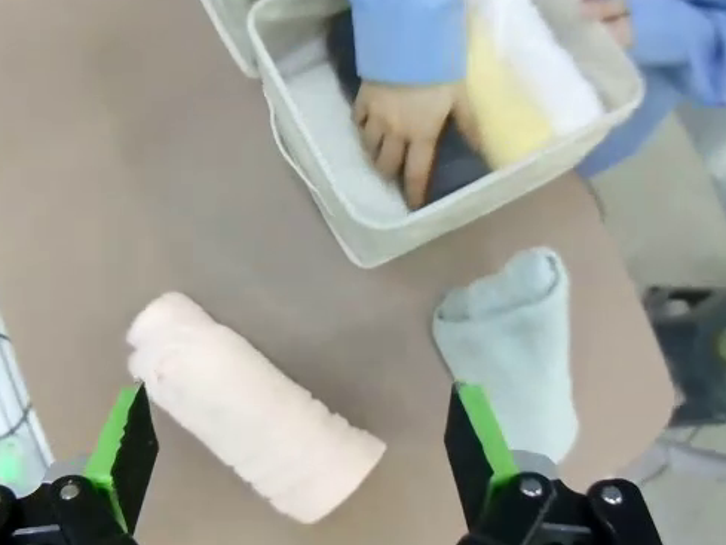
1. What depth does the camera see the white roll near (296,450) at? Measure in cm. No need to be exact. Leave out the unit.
40
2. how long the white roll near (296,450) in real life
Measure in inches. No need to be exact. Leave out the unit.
9
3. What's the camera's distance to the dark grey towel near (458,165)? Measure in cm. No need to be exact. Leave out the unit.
46
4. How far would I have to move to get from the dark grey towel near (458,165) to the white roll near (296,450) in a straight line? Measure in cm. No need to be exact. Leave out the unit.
28
